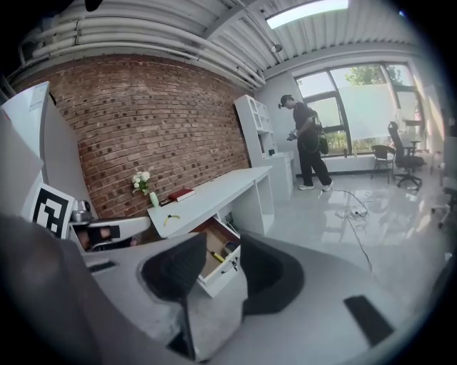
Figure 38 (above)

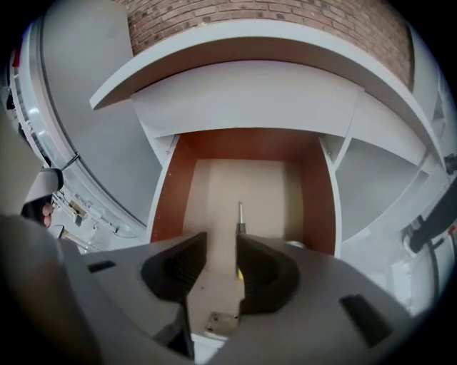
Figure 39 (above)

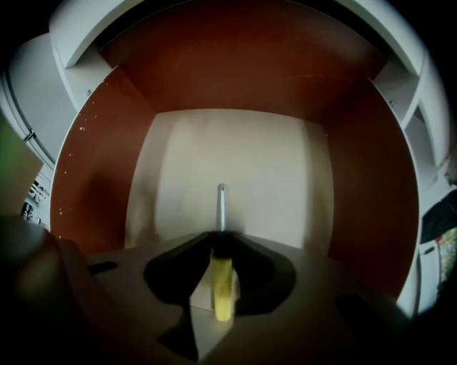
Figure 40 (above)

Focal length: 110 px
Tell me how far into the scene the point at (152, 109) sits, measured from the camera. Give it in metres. The distance between the lens and the point at (152, 109) is 0.14 m.
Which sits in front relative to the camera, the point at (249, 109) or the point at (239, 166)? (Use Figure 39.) Between the point at (249, 109) and the point at (239, 166), the lens is nearest to the point at (249, 109).
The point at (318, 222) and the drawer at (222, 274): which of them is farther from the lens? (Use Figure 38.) Of the point at (318, 222) and the drawer at (222, 274), the one with the larger depth is the point at (318, 222).
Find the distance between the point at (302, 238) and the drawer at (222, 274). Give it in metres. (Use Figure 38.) The point at (302, 238) and the drawer at (222, 274) are 0.95 m apart.
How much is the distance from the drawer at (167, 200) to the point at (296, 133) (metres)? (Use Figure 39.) From the drawer at (167, 200) to the point at (296, 133) it is 0.27 m.
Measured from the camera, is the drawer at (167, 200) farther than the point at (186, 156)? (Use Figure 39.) No.
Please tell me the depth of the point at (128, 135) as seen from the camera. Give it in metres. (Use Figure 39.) The point at (128, 135) has a depth from the camera of 0.26 m.
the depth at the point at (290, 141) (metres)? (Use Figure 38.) Along the camera's viewing axis, the point at (290, 141) is 2.27 m out.
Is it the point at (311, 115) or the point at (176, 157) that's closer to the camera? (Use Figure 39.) When the point at (311, 115) and the point at (176, 157) are compared by distance to the camera, the closer is the point at (311, 115).
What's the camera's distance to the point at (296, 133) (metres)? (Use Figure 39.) Measured from the camera, the point at (296, 133) is 0.17 m away.
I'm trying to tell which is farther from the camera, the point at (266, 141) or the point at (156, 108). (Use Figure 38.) Of the pair the point at (266, 141) and the point at (156, 108), the one farther out is the point at (266, 141).
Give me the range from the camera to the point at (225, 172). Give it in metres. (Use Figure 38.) The point at (225, 172) is at a depth of 1.49 m.
